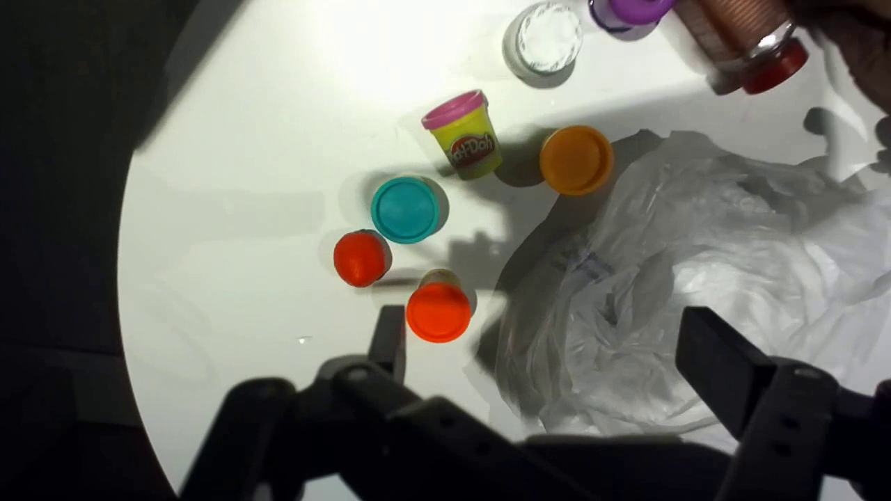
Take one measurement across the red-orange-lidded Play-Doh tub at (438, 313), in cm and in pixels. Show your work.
Physical size ≈ 4.7 cm
Edges: (414, 291), (468, 326)
Apparent size = √((468 − 414)² + (326 − 291)²) = 64 px
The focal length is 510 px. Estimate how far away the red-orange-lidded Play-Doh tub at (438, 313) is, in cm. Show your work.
Depth = focal length × physical size ÷ apparent size = 510 × 4.7 ÷ 64 = 37.5 cm
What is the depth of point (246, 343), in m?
0.483
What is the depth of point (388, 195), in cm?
38.2
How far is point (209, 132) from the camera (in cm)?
42.1
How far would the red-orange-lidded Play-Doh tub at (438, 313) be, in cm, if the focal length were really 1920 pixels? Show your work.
Depth = focal length × physical size ÷ apparent size = 1920 × 4.7 ÷ 64 = 141.0 cm
